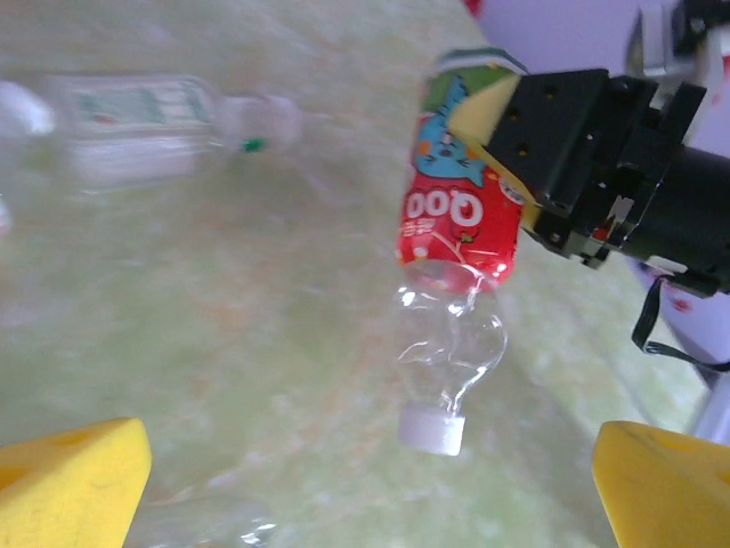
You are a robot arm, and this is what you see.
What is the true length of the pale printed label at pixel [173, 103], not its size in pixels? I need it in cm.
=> approximately 7.9 centimetres
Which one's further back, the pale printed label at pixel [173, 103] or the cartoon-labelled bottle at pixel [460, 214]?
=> the pale printed label
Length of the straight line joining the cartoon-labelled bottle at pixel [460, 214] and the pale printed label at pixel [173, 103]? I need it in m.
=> approximately 0.196 metres
